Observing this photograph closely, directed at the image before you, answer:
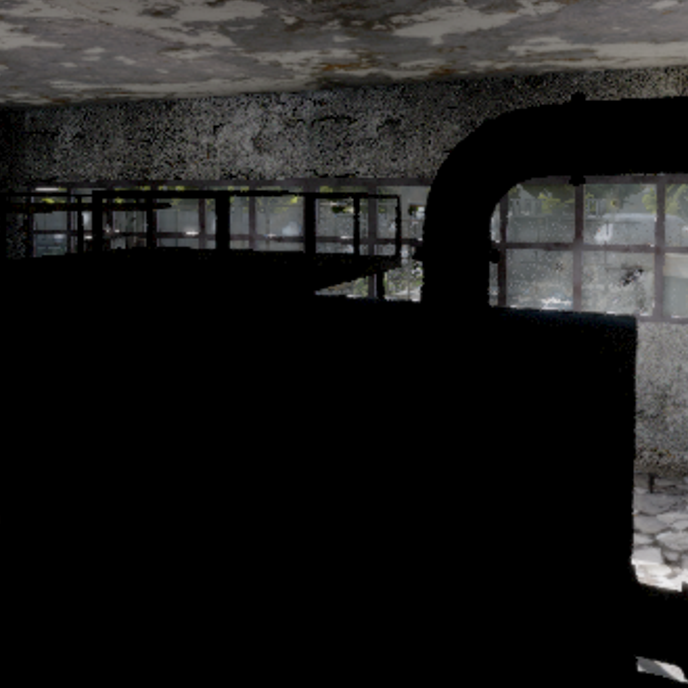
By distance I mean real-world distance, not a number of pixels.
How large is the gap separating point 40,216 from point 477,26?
60375 millimetres

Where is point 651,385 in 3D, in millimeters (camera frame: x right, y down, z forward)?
(5261, 596, 11652)

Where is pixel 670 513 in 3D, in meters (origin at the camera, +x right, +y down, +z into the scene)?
(4.82, 2.37, 10.38)

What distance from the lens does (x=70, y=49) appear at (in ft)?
30.9

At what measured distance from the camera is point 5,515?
5.82 meters

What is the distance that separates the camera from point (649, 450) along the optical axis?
1190cm

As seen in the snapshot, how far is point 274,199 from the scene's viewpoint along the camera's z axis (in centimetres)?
5312

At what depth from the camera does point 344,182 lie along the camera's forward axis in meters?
13.2

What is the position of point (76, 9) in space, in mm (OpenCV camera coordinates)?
(-3162, -3978, 7371)

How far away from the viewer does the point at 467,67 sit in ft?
35.0

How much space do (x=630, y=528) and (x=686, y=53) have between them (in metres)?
8.46

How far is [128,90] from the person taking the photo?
1320 cm

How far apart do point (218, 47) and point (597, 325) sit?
22.9 feet

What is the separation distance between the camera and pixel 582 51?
939 cm

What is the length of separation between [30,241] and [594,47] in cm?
1412

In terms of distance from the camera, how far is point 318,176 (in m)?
13.3
